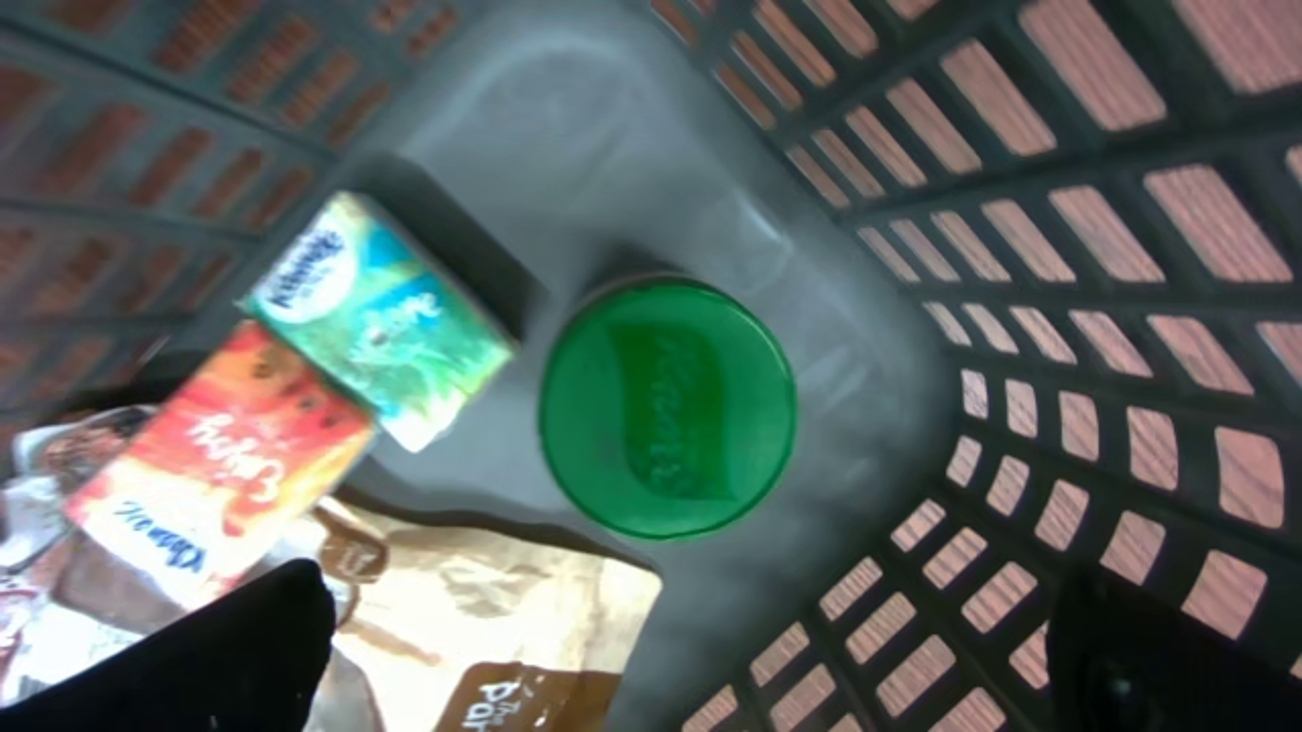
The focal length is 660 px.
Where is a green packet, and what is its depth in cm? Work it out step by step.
Location: (354, 297)
Edge pixels: (294, 241), (471, 397)
Apparent span = √((471 − 294)² + (397 − 241)²) = 236 px
Real span ≈ 7.3 cm
Depth = focal length × real span ÷ apparent span = 660 × 7.3 ÷ 236 = 20.4 cm
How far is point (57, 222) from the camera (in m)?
0.136
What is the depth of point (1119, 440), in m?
0.173
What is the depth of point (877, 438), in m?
0.255
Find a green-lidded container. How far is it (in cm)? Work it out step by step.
Location: (666, 413)
Edge pixels: (668, 279), (668, 537)
Apparent span = 537 − 279 = 258 px
Real span ≈ 6.5 cm
Depth = focal length × real span ÷ apparent span = 660 × 6.5 ÷ 258 = 16.6 cm
